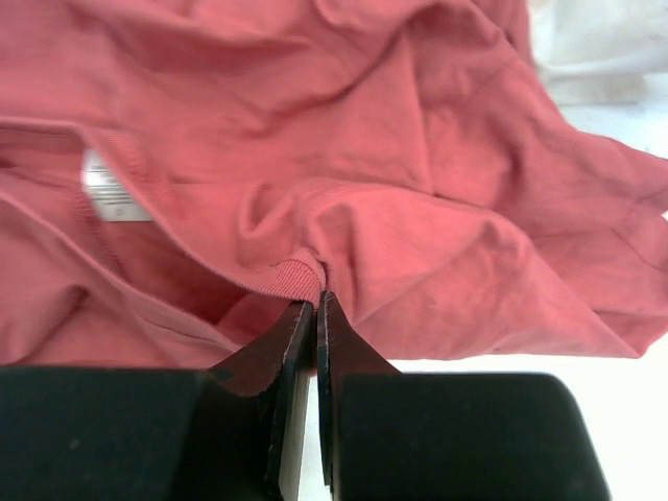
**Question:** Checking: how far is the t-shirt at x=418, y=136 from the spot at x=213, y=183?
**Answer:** About 10.2 cm

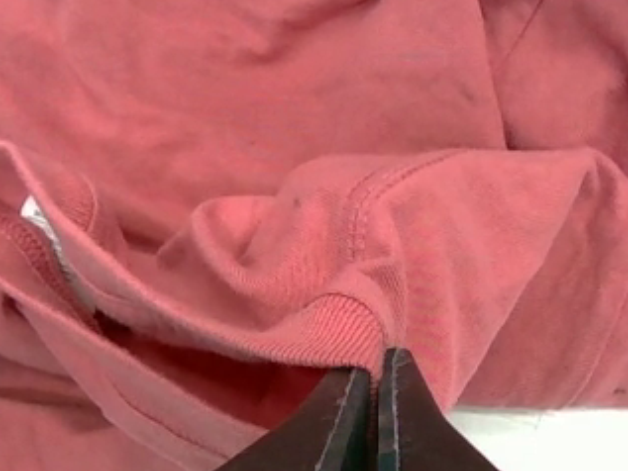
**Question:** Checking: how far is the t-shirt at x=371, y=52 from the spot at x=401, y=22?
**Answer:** About 1.2 cm

